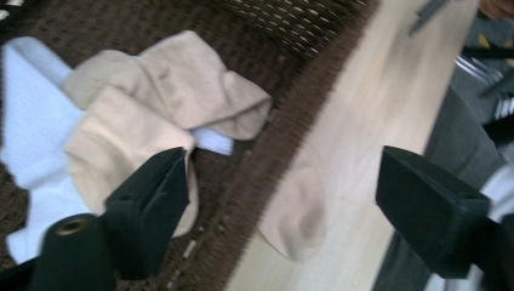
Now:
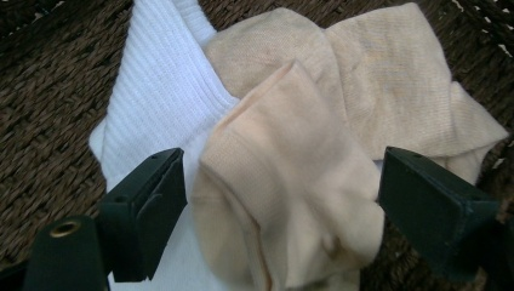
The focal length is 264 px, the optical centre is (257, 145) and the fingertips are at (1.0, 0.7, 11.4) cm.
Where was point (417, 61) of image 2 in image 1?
[198, 65]
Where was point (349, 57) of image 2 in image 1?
[155, 71]
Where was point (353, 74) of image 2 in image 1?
[162, 80]
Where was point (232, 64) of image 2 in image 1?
[78, 92]
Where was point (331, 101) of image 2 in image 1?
[146, 100]
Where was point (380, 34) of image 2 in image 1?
[174, 53]
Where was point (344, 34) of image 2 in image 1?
[151, 57]
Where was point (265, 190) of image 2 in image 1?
[107, 159]
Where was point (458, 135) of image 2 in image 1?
[233, 103]
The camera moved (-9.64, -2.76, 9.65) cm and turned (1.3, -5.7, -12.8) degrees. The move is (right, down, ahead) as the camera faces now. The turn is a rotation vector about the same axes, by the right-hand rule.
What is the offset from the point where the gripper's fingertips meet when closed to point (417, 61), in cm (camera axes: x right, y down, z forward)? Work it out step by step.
In image 1: (198, 65)
Lens distortion: small
Corrected for the turn = (198, 65) rotated by (-1.3, 5.7, 12.8) degrees = (243, 65)
Shift in x = 243 − 417 = -174 px
Pixels from centre = 243 − 257 = -14 px
Depth = (focal length × move right − pixels from centre × move ahead) / shift = (264 × (-9.64) − (-14) × 9.65) / (-174) = (-2544.96 − (-135.1)) / (-174) = -2409.86 / (-174) = 13.8 cm
Right of the camera ≈ 8.5 cm
Down from the camera ≈ -4.5 cm
Offset = (right, down, depth) − fingertips = (8.5, -4.5, 13.8) − (1.0, 0.7, 11.4) = (7.5, -5.2, 2.4) cm
Between the fingers? no
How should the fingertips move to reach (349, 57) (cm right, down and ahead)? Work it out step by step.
In image 1: (155, 71)
Lens distortion: small
Corrected for the turn = (155, 71) rotated by (-1.3, 5.7, 12.8) degrees = (202, 62)
Shift in x = 202 − 349 = -147 px
Pixels from centre = 202 − 257 = -55 px
Depth = (focal length × move right − pixels from centre × move ahead) / shift = (264 × (-9.64) − (-55) × 9.65) / (-147) = (-2544.96 − (-530.75)) / (-147) = -2014.21 / (-147) = 13.7 cm
Right of the camera = (x − centre x) × depth / focal length = (349 − 257) × 13.7 / 264 = 4.8 cm
Down from the camera = (y − centre y) × depth / focal length = (57 − 145) × 13.7 / 264 = -4.6 cm
Offset = (right, down, depth) − fingertips = (4.8, -4.6, 13.7) − (1.0, 0.7, 11.4) = (3.8, -5.3, 2.3) cm
Between the fingers? no
